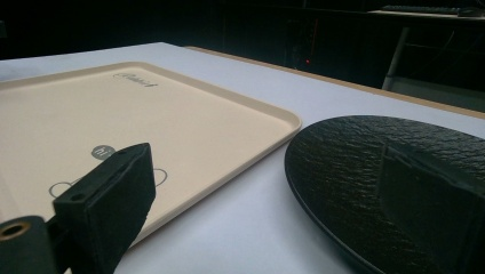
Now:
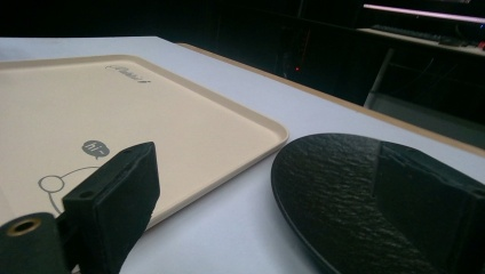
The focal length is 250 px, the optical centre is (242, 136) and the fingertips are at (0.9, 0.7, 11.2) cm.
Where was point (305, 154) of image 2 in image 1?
[321, 140]
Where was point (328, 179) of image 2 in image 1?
[348, 164]
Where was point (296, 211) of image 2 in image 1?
[315, 199]
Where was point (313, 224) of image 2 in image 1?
[335, 212]
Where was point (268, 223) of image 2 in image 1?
[285, 214]
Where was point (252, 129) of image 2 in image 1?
[262, 120]
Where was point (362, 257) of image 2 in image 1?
[393, 244]
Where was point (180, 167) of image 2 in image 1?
[188, 164]
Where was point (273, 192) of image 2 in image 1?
[289, 181]
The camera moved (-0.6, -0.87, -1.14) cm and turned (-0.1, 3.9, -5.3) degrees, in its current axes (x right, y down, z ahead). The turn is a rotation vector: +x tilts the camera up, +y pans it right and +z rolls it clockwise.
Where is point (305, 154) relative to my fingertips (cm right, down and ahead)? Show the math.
In image 1: (321, 140)
Lens distortion: small
Corrected for the turn = (321, 140) rotated by (0.1, -3.9, 5.3) degrees = (302, 146)
Parallax in y = 146 - 154 = -8 px, too small to triangulate
Depth by eye ≈ 24.7 cm
Right of the camera = (x - centre x) * depth / focal length = (305 - 242) * 24.7 / 250 = 6.2 cm
Down from the camera = (y - centre y) * depth / focal length = (154 - 136) * 24.7 / 250 = 1.8 cm
From the fingertips = (right, down, depth) - fingertips = (6.2, 1.8, 24.7) - (0.9, 0.7, 11.2) = (5.3, 1.1, 13.5) cm
Between the fingers? no
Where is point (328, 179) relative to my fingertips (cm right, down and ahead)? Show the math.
In image 1: (348, 164)
Lens distortion: small
Corrected for the turn = (348, 164) rotated by (0.1, -3.9, 5.3) degrees = (326, 172)
Parallax in y = 172 - 179 = -7 px, too small to triangulate
Depth by eye ≈ 22.9 cm
Right of the camera = (x - centre x) * depth / focal length = (328 - 242) * 22.9 / 250 = 7.9 cm
Down from the camera = (y - centre y) * depth / focal length = (179 - 136) * 22.9 / 250 = 3.9 cm
From the fingertips = (right, down, depth) - fingertips = (7.9, 3.9, 22.9) - (0.9, 0.7, 11.2) = (7.0, 3.2, 11.7) cm
Between the fingers? no
